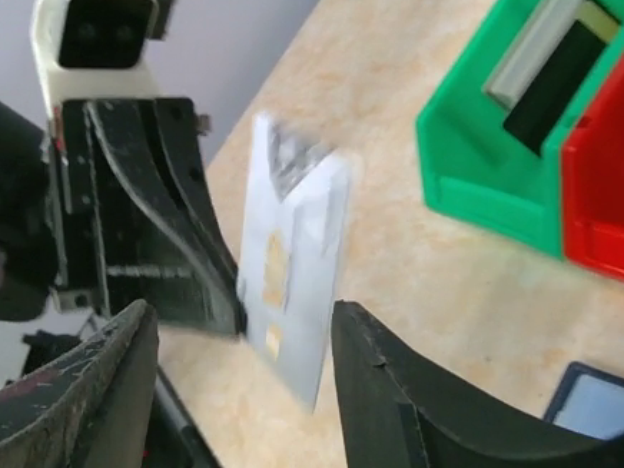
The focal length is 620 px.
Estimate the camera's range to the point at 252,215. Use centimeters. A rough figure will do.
21 cm.
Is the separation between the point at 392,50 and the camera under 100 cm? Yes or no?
Yes.
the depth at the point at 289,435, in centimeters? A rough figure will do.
47 cm.
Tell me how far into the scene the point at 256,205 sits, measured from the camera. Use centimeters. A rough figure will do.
21 cm.
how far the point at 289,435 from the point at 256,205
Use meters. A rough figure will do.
0.31 m.
